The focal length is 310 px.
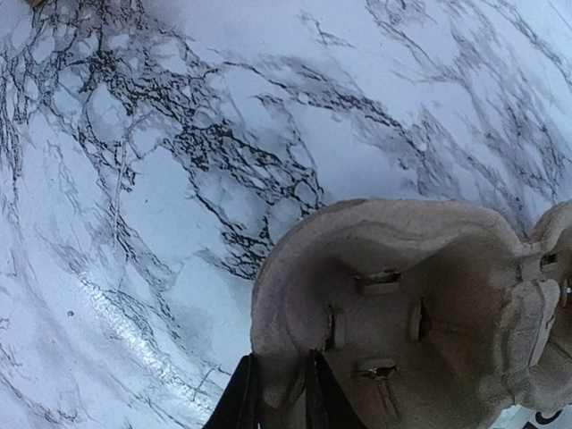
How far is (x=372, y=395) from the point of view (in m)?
0.114

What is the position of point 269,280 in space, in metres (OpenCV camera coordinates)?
(-0.003, 0.019, 0.085)

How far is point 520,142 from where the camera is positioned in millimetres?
145

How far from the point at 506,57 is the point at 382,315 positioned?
0.601ft

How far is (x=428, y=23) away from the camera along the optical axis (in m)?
0.149

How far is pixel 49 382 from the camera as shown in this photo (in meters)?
0.140

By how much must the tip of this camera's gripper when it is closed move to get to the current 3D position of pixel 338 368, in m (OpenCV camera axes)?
(0.026, 0.020, 0.034)

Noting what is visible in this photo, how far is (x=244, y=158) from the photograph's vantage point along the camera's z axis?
0.478 ft

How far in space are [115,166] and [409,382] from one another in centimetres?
17.7

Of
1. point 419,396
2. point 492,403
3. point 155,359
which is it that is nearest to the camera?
point 492,403

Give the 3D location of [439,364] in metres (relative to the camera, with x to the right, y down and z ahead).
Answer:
(0.069, 0.065, 0.109)

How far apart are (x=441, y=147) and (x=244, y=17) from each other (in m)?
0.130

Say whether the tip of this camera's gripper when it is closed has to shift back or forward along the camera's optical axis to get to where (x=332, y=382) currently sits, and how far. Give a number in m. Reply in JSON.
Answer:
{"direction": "back", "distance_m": 0.020}

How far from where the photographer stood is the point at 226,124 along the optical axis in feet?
0.481

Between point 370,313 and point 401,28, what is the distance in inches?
6.21

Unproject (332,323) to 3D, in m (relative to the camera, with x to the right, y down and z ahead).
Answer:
(0.024, 0.049, 0.130)

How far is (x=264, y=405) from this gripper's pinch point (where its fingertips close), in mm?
15

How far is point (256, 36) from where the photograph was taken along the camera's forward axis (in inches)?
5.88

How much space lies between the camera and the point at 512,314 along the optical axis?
0.274 ft

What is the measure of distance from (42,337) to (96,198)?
98 mm

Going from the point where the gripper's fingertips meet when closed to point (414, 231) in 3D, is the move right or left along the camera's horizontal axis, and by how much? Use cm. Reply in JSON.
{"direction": "right", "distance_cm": 4.0}

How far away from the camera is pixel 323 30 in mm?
149

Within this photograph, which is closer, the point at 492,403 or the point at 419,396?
the point at 492,403

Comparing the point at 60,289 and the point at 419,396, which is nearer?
the point at 419,396

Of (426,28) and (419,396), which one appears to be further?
(426,28)

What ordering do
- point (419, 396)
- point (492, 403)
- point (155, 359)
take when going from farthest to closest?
point (155, 359) > point (419, 396) > point (492, 403)

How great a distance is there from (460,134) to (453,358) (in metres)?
0.115
